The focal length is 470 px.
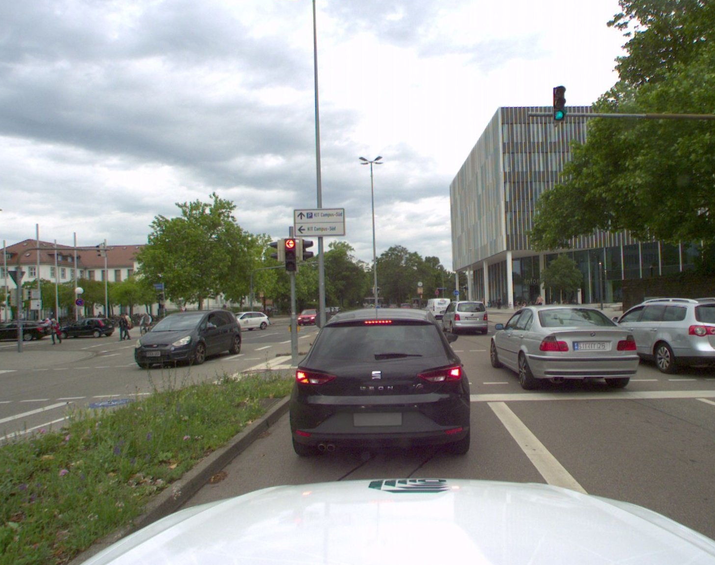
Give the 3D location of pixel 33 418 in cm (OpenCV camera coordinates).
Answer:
(-481, 202, 755)

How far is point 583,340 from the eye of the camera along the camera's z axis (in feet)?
20.8

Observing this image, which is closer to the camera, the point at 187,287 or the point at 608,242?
the point at 187,287

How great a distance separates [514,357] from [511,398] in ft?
4.80

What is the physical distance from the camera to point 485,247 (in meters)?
75.9

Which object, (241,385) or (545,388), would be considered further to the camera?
(241,385)

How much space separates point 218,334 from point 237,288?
42799mm

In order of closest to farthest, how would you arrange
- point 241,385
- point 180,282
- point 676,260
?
point 241,385 < point 180,282 < point 676,260

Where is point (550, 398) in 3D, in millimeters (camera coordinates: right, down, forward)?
(2891, 1709, 6785)

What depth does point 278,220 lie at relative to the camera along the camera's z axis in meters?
16.4

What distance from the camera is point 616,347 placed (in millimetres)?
6250

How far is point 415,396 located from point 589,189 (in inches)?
670

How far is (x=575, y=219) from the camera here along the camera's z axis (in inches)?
782

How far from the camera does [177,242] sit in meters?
46.5

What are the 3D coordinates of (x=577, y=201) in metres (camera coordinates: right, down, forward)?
(10.44, -3.77, 21.72)

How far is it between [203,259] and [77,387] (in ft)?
132

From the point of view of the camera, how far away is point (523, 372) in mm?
7885

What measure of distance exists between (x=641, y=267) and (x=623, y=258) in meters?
2.87

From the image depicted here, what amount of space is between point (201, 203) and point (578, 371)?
1903 inches

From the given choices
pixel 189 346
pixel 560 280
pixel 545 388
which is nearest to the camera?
pixel 545 388

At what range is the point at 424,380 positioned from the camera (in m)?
4.13

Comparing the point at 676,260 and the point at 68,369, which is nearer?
the point at 68,369

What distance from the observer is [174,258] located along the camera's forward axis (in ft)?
144
